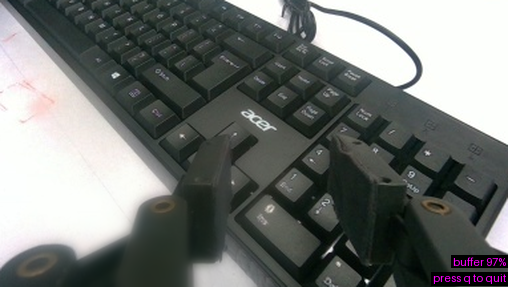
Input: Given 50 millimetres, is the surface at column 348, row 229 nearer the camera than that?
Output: no
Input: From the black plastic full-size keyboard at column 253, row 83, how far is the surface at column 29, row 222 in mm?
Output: approx. 138 millimetres
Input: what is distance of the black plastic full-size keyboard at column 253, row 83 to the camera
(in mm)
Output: approx. 172 millimetres
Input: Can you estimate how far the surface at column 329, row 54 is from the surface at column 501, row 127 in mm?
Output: approx. 114 millimetres
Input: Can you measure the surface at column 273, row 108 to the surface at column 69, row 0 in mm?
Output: approx. 214 millimetres
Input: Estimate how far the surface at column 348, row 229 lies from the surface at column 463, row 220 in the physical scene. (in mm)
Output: approx. 30 millimetres
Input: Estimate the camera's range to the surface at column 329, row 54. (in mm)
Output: approx. 185 millimetres
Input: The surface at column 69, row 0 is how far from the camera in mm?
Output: approx. 245 millimetres
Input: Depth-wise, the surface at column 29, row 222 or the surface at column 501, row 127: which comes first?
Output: the surface at column 29, row 222
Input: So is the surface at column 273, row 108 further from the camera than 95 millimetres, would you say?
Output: yes
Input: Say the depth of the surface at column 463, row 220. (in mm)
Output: approx. 61 millimetres
